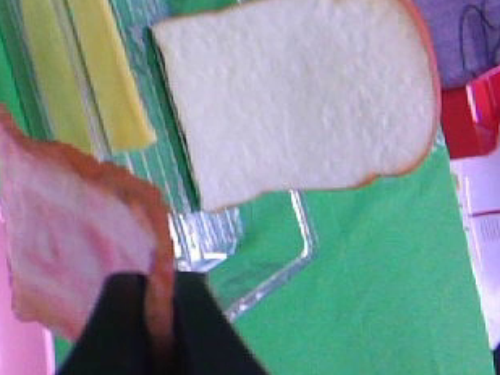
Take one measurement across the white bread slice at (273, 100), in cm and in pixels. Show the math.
Real size ≈ 13.3 cm
Edge pixels: (178, 122), (434, 63)
Size in the image = sqrt((434 - 178)^2 + (122 - 63)^2) = 263 px
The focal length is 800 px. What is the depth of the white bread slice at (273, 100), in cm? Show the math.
Distance from the camera = focal length * real size / size in the image = 800 * 13.3 / 263 = 40.5 cm
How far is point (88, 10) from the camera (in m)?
0.319
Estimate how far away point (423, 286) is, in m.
0.618
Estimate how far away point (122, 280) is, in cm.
11.3
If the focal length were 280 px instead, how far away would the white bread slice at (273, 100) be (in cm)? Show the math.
Distance from the camera = focal length * real size / size in the image = 280 * 13.3 / 263 = 14.2 cm
